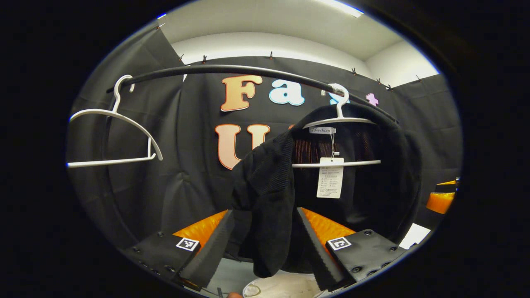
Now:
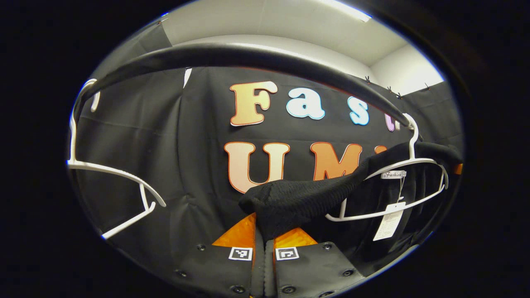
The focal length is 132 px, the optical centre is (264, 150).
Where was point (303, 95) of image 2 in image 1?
[285, 85]
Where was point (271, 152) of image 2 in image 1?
[254, 133]
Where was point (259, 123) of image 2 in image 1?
[245, 109]
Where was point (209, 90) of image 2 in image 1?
[205, 83]
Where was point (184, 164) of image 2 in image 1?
[182, 145]
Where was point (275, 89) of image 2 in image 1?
[260, 81]
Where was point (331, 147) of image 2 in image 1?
hidden
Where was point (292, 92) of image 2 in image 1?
[275, 83]
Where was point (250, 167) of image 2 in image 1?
[236, 145]
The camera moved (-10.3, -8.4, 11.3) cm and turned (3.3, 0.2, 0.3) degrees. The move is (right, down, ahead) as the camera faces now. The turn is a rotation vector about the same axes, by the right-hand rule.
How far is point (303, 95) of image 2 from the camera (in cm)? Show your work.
Match in image 1: (285, 85)
Lens distortion: too large to triangulate
Depth by eye ≈ 74.2 cm
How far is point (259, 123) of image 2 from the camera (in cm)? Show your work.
Match in image 1: (245, 109)
Lens distortion: too large to triangulate
Depth by eye ≈ 72.1 cm
